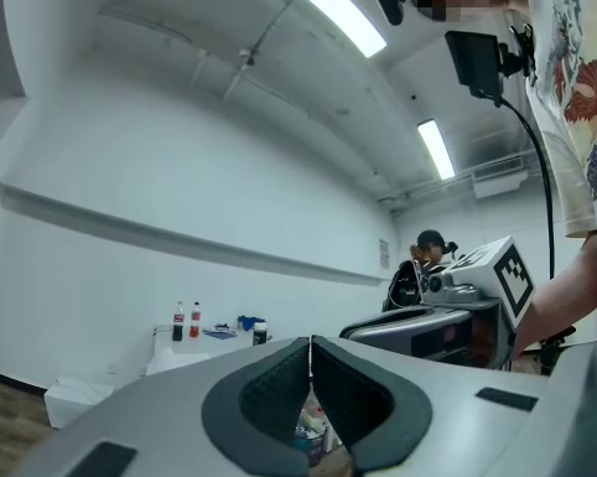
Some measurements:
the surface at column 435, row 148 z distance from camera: 1.790 meters
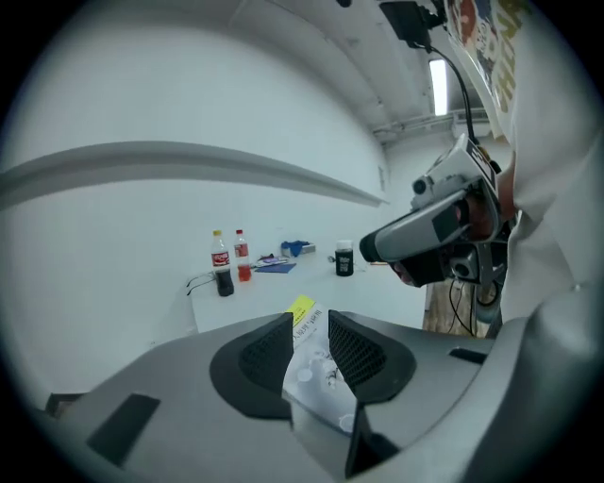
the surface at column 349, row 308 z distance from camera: 0.369 meters
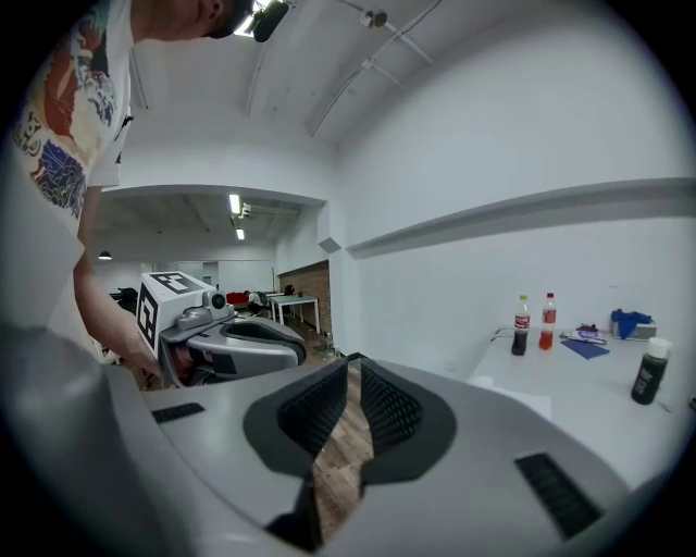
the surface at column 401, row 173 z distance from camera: 1.272 meters
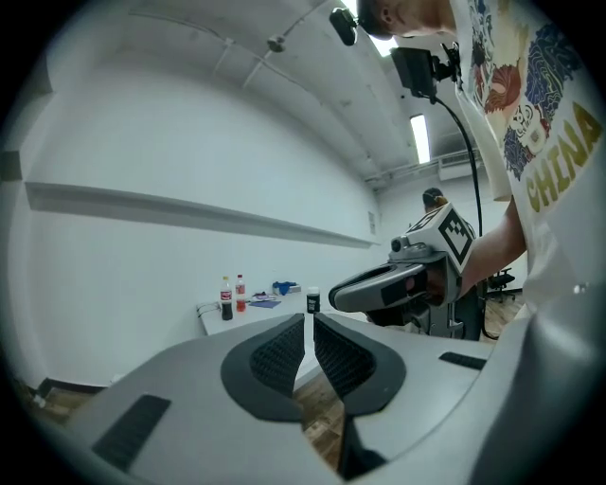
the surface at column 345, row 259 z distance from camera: 2.437 meters
